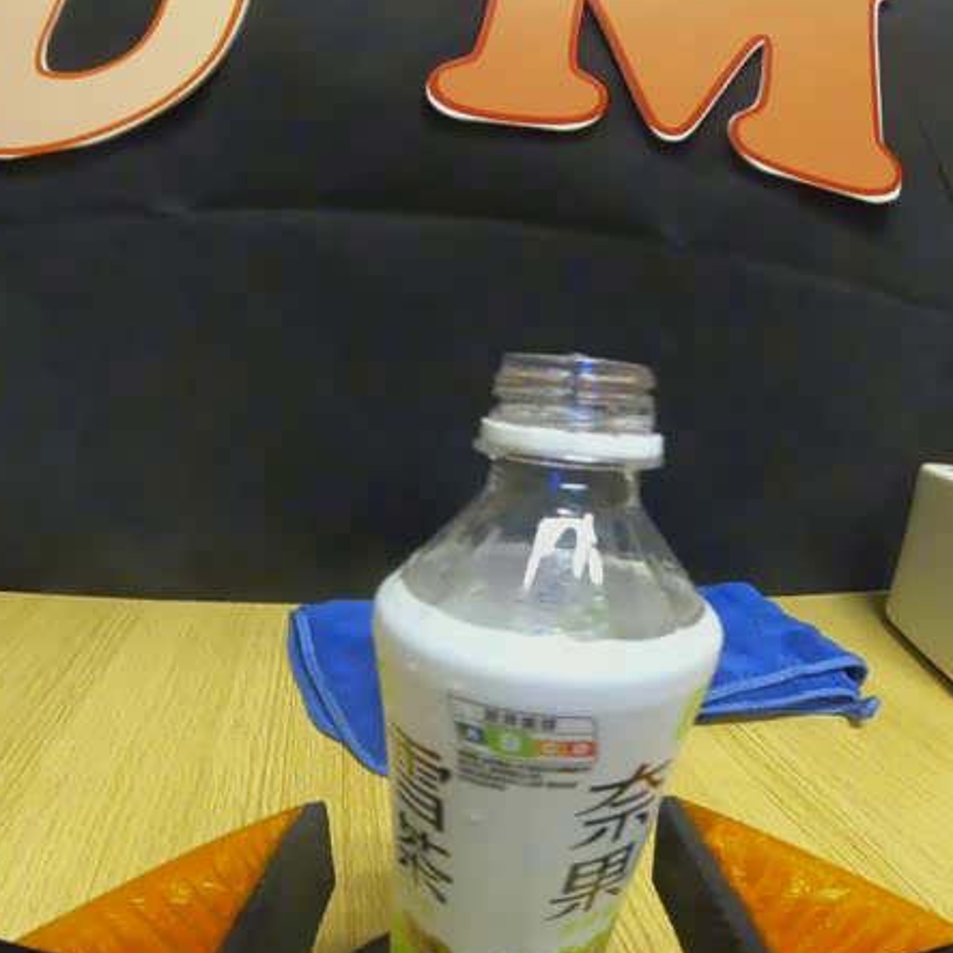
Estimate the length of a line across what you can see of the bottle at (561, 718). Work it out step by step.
True span ≈ 5.3 cm
Opposite edges: (386, 718), (693, 718)
Span in pixels = 693 - 386 = 307 px
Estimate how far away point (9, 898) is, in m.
0.190
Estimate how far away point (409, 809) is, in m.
0.122
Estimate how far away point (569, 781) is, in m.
0.105
